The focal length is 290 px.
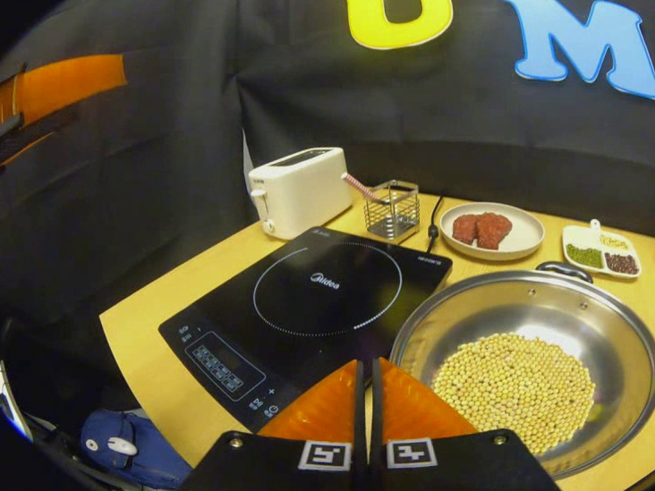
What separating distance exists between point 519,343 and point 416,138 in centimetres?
58.2

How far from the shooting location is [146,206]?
89.3 cm

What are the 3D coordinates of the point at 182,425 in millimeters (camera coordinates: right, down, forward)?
(-164, 215, 223)

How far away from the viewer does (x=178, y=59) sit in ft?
2.383

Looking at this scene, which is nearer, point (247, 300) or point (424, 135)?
point (247, 300)

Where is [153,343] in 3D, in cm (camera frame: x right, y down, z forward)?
(-25.8, 15.9, 34.3)

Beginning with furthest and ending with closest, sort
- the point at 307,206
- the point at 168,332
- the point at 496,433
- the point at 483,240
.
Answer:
the point at 307,206
the point at 483,240
the point at 168,332
the point at 496,433

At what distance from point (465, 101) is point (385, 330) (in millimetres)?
572

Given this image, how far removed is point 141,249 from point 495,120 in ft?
3.897

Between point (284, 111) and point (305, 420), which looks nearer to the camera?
point (305, 420)

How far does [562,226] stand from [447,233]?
0.940ft

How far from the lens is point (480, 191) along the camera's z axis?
24.10 inches

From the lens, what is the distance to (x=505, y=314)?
0.900 ft

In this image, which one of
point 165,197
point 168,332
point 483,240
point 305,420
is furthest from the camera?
point 165,197

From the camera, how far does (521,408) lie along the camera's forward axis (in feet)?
0.611

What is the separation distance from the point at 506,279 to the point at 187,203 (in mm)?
1068

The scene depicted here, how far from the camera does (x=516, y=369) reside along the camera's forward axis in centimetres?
22.5

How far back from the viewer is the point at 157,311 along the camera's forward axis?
0.412 meters

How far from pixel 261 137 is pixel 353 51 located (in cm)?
40.9

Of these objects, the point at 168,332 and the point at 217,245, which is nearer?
the point at 168,332

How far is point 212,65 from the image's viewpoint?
2.384 feet

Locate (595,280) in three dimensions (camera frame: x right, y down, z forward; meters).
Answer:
(0.427, 0.066, 0.312)

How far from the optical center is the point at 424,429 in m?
0.075
